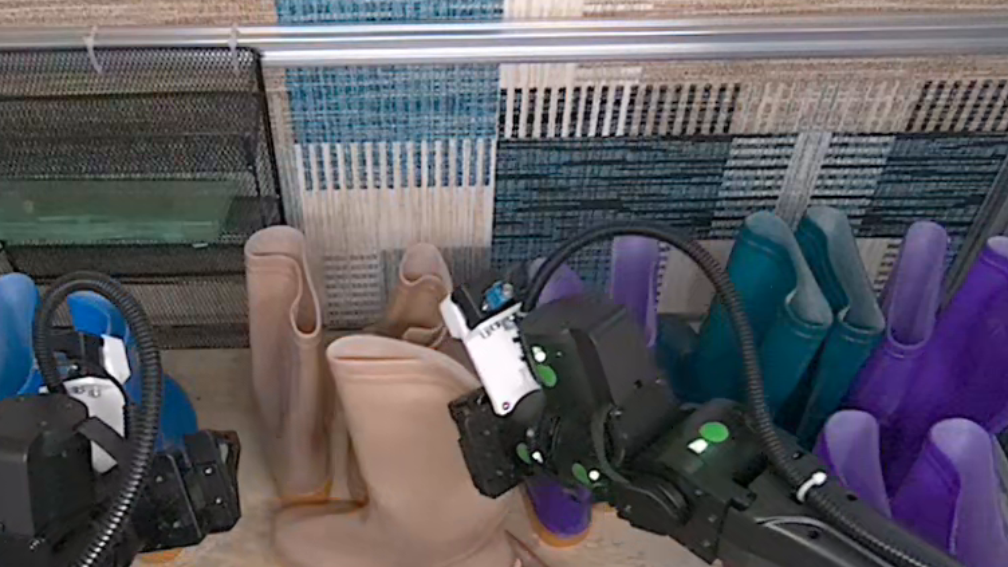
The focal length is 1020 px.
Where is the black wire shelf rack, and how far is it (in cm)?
(158, 177), 111.2 cm
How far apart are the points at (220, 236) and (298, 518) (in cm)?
27.8
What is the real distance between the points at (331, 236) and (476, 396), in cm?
51.5
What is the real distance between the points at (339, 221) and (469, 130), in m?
0.182
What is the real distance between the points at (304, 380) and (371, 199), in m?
0.311
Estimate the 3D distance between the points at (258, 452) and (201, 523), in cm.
46.1
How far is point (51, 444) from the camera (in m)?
0.517
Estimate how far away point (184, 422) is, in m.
1.157
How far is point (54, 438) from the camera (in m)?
0.517
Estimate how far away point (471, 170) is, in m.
1.105
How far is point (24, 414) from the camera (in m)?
0.534
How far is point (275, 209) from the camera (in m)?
1.090
